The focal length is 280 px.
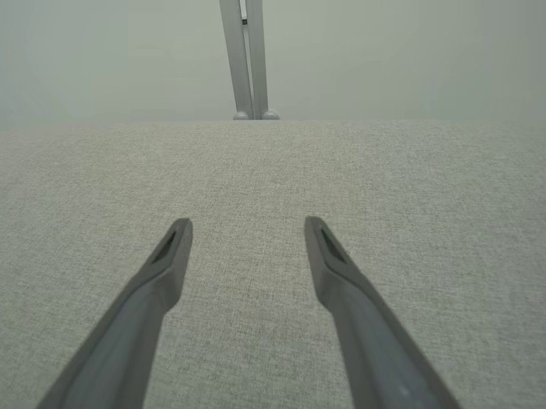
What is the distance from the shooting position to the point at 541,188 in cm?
23.8

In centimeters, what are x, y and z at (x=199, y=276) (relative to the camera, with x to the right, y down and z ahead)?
(-4.9, 4.8, 18.3)

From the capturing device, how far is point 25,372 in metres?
0.143

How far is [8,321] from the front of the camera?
0.163 meters

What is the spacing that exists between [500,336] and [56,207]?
0.338 metres

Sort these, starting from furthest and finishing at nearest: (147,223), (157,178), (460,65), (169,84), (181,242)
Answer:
(169,84) > (460,65) > (157,178) > (147,223) > (181,242)

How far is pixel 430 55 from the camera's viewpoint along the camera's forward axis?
0.541 m

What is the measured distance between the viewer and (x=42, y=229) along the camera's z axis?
221 millimetres

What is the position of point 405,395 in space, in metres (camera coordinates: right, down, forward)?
(0.026, 0.038, 0.058)

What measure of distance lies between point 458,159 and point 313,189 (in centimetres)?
13.7

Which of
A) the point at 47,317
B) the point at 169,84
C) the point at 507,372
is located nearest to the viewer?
the point at 507,372

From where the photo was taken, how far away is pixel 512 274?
0.181 m

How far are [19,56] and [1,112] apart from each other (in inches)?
9.54

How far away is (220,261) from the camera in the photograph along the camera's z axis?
191 millimetres

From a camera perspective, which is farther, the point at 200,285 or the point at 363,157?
the point at 363,157

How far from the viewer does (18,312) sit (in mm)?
167

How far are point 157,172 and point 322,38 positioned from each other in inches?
17.46

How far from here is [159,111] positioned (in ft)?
2.253

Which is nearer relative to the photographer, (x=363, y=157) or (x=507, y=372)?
(x=507, y=372)

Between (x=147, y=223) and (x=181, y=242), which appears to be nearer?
(x=181, y=242)

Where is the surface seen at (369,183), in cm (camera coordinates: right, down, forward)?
(8.0, -1.8, 24.7)

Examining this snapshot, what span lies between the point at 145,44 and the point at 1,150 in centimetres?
37.7

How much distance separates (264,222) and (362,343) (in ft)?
0.495
